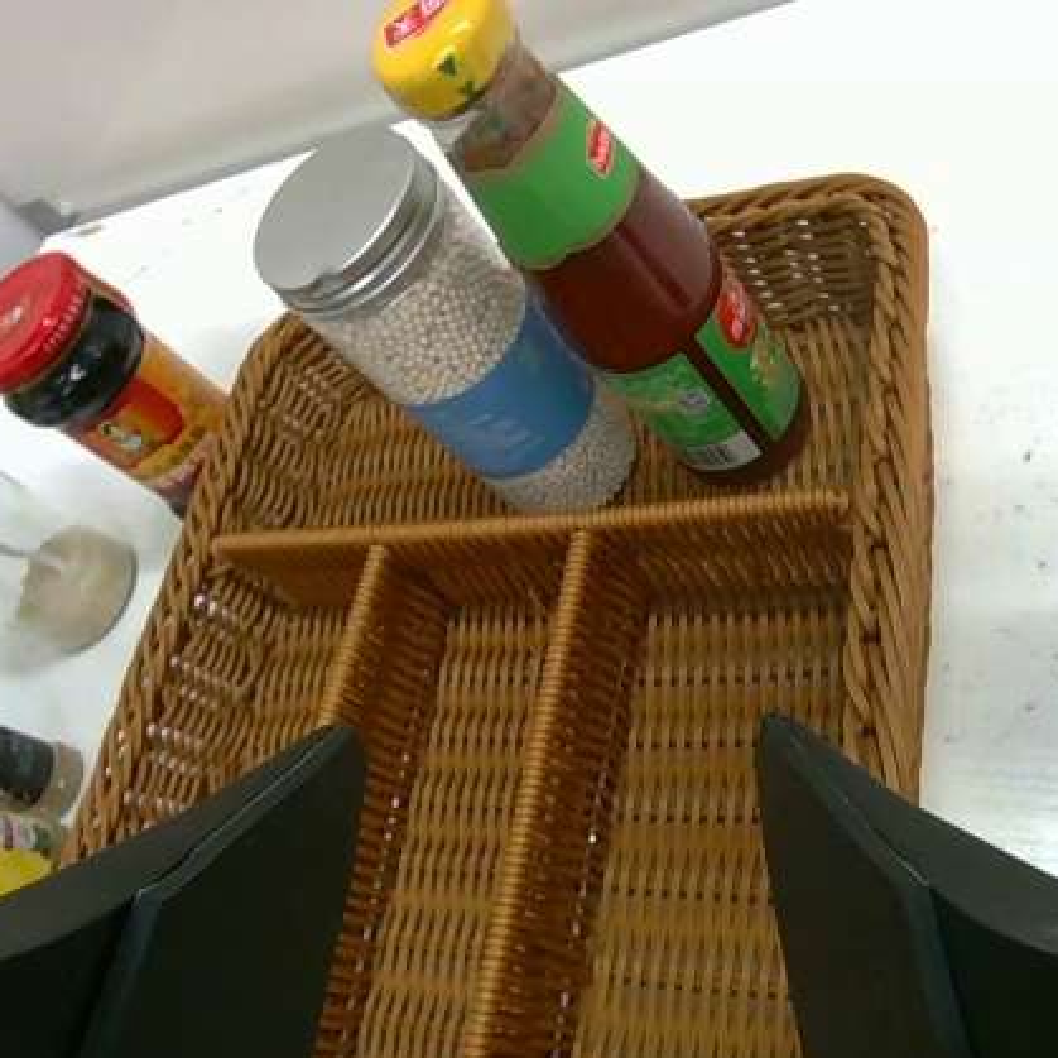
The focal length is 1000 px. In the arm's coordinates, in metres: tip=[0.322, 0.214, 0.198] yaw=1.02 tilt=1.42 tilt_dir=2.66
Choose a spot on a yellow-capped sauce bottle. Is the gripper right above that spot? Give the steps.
Yellow-capped sauce bottle: at (602, 241)
Where the gripper would land: (846, 954)
Error right in the image: about -0.006 m
Error up in the image: about 0.153 m
Image right, in the arm's axes = (cos(yaw), sin(yaw)) = (cos(1.02), sin(1.02)) = (0.523, 0.852)
Image up, in the arm's axes = (-sin(yaw), cos(yaw)) = (-0.852, 0.523)
Move = error right * image right + error up * image up = -0.006 * (0.523, 0.852) + 0.153 * (-0.852, 0.523) = (-0.133, 0.075) m
Target = tip + move = (0.322, 0.214) + (-0.133, 0.075) = (0.189, 0.289) m
Distance to move = sqrt((-0.133)^2 + 0.075^2) = 0.153 m
Lined up (within 0.02 m)? 0.153 >= 0.02, so no
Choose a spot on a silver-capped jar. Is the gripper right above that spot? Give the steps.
Silver-capped jar: at (448, 319)
Where the gripper would land: (846, 954)
Error right in the image: about -0.061 m
Error up in the image: about 0.163 m
Image right, in the arm's axes = (cos(yaw), sin(yaw)) = (cos(1.02), sin(1.02)) = (0.523, 0.852)
Image up, in the arm's axes = (-sin(yaw), cos(yaw)) = (-0.852, 0.523)
Move = error right * image right + error up * image up = -0.061 * (0.523, 0.852) + 0.163 * (-0.852, 0.523) = (-0.171, 0.033) m
Target = tip + move = (0.322, 0.214) + (-0.171, 0.033) = (0.151, 0.247) m
Distance to move = sqrt((-0.171)^2 + 0.033^2) = 0.174 m
Lined up (within 0.02 m)? 0.174 >= 0.02, so no
